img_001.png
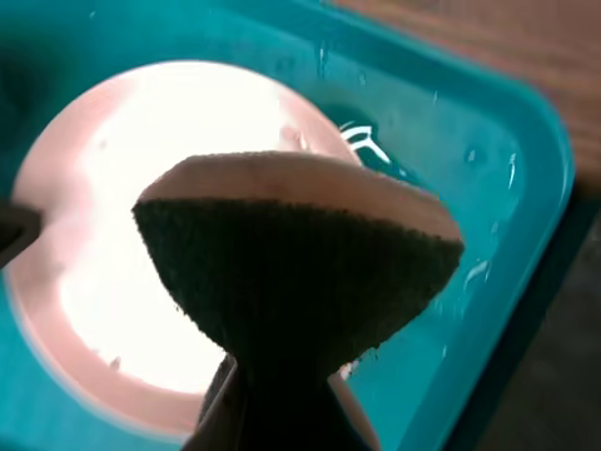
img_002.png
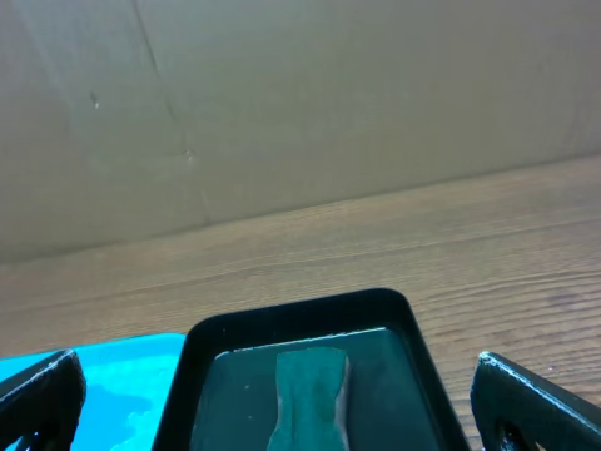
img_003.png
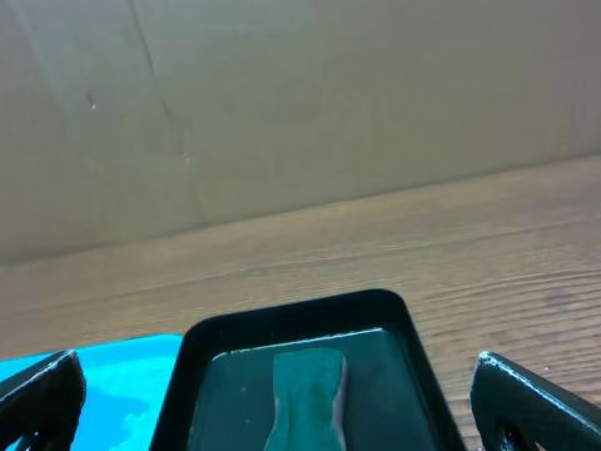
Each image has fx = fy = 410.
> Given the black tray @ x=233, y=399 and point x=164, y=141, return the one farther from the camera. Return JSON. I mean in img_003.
{"result": "point x=164, y=141"}
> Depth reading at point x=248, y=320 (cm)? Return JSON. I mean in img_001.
{"result_cm": 7}
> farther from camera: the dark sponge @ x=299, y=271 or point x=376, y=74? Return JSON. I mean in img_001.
{"result": "point x=376, y=74"}
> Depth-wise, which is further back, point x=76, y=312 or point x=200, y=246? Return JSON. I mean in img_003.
{"result": "point x=200, y=246"}
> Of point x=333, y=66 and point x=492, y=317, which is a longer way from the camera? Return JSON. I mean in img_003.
{"result": "point x=333, y=66"}
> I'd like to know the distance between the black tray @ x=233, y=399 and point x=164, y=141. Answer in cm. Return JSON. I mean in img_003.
{"result_cm": 40}
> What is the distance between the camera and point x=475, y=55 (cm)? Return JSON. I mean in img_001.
{"result_cm": 20}
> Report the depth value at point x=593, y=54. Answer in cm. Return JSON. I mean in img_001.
{"result_cm": 20}
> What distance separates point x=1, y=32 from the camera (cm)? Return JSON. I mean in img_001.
{"result_cm": 19}
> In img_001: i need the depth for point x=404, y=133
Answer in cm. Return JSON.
{"result_cm": 21}
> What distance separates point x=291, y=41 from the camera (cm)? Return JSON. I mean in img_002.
{"result_cm": 53}
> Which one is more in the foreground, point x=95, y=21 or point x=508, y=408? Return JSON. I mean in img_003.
{"result": "point x=508, y=408"}
